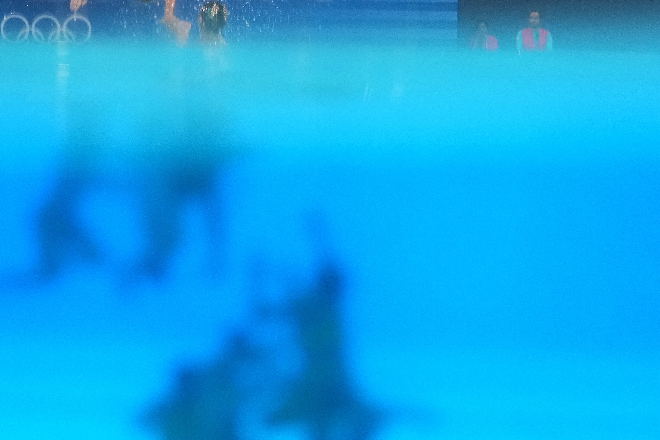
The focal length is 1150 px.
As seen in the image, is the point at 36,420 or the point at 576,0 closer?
the point at 36,420

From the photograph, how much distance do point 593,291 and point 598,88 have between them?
18.6ft

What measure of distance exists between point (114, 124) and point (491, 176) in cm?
240

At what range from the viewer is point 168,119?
23.9 feet

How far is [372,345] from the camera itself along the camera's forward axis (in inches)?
148

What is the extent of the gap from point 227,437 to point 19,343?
0.91 m

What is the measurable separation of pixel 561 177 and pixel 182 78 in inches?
170

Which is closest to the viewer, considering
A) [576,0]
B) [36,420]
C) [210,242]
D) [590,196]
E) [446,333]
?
[36,420]

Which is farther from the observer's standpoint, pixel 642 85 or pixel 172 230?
pixel 642 85

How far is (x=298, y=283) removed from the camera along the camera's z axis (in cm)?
429

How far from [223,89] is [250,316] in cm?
512

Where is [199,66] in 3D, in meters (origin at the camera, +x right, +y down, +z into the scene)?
(-1.19, -1.41, 10.46)

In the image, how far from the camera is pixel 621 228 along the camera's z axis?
203 inches

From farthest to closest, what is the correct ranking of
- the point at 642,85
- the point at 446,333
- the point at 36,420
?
1. the point at 642,85
2. the point at 446,333
3. the point at 36,420

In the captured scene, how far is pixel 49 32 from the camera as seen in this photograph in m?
14.1

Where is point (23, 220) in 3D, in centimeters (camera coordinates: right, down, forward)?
(-131, 0, 482)

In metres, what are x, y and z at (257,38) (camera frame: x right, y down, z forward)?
(-0.86, -2.18, 13.71)

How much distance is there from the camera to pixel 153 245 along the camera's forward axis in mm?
4672

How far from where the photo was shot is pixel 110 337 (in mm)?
3756

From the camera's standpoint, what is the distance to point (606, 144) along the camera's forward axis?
697 centimetres

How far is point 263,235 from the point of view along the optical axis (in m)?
4.82

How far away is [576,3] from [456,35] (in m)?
6.25

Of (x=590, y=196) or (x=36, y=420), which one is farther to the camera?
(x=590, y=196)
